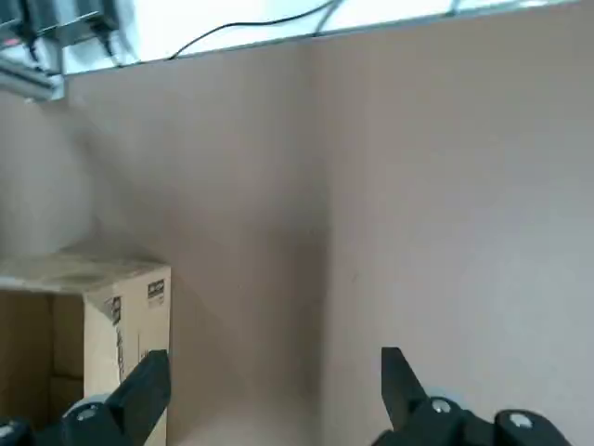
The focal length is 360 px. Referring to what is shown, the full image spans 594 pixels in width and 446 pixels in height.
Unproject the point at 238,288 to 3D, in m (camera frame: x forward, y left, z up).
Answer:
(0.600, 0.100, -0.107)

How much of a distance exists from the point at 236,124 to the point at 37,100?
1.223ft

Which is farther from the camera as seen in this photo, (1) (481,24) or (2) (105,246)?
(2) (105,246)

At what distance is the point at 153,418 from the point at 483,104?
1.849 ft

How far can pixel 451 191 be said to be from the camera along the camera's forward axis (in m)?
0.533

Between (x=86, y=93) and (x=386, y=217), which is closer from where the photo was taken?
(x=386, y=217)

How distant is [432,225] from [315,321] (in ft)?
0.781

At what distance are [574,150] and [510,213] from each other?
120 mm

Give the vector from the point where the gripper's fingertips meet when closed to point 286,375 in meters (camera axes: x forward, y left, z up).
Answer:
(0.438, 0.011, -0.196)

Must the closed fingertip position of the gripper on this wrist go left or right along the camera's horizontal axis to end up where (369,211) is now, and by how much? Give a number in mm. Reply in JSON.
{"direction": "right", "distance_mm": 119}

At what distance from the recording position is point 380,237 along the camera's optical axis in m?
0.555

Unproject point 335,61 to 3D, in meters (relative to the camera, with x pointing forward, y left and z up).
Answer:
(0.553, -0.058, 0.251)

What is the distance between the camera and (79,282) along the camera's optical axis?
1.548ft

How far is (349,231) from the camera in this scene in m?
0.563

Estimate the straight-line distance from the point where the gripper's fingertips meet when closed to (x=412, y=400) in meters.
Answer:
0.067

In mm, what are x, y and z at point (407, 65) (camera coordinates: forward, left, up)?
(535, -164, 238)

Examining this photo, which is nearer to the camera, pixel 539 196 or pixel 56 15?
pixel 539 196

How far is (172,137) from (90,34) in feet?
0.743

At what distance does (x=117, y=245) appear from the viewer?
63.6 centimetres

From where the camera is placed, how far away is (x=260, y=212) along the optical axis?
0.586 metres

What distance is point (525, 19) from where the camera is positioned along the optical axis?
50.5cm

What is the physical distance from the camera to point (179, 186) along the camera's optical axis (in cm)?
60.9

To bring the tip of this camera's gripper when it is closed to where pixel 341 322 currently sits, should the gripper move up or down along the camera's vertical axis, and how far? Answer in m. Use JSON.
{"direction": "down", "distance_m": 0.102}

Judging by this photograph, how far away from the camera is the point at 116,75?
24.34 inches

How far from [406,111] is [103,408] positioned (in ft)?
1.760
